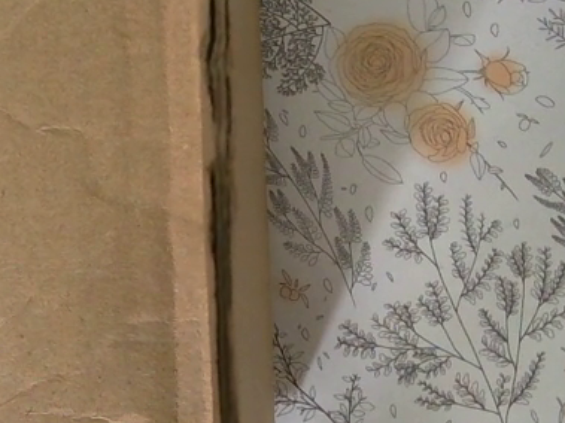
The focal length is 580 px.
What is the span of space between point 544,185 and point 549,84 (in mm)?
46

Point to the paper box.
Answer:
(82,210)

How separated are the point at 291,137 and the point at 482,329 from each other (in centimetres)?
11.9

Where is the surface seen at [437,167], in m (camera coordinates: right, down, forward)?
(0.068, -0.019, 0.270)

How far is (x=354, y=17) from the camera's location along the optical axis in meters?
0.281

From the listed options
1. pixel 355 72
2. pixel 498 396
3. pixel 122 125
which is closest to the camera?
pixel 122 125

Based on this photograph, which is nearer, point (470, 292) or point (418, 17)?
point (470, 292)

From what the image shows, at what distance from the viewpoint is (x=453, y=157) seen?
0.272 m

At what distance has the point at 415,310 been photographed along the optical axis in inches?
10.20

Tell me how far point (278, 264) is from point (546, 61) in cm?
15.1

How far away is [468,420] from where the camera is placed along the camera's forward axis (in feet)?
0.826

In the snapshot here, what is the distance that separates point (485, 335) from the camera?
25.8cm

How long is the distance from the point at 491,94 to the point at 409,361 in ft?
0.410

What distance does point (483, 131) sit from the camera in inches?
10.80

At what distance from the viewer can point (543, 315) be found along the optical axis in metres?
0.261

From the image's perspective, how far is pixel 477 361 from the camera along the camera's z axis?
0.256 m

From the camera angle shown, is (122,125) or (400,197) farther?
(400,197)

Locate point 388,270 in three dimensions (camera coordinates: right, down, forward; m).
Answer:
(0.046, 0.026, 0.262)
